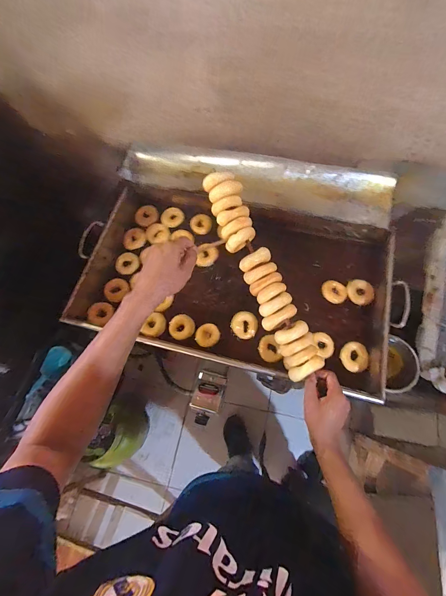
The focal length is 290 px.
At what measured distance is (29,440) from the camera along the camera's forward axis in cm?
42.4

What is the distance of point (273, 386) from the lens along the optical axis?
1504 mm

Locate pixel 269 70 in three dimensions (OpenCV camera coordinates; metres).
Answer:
(0.104, -0.493, 0.584)

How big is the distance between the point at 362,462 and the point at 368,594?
98.1cm

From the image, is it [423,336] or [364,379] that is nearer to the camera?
[423,336]

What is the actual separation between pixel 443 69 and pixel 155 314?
2.860ft

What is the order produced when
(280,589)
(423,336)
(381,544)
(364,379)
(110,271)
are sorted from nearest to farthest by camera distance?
(280,589) → (381,544) → (423,336) → (364,379) → (110,271)

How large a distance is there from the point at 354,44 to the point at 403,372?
1067 mm

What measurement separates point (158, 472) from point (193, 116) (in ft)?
4.956

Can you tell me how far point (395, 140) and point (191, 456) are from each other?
60.04 inches

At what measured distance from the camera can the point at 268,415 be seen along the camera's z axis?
148.3cm

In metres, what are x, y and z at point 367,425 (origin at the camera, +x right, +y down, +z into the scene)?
(0.702, 0.609, 1.403)

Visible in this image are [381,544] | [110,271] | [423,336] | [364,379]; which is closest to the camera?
[381,544]

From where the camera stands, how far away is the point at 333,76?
561mm

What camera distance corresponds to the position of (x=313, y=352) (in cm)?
60.6

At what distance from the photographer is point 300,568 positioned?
482 millimetres

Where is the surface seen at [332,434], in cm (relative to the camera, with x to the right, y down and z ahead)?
(20.4, 24.7, 54.0)

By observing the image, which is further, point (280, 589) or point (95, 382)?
point (95, 382)

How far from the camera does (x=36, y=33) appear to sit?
683 mm

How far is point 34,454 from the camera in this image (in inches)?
16.46

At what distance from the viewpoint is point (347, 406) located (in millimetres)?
550

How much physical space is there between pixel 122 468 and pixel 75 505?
0.241 metres
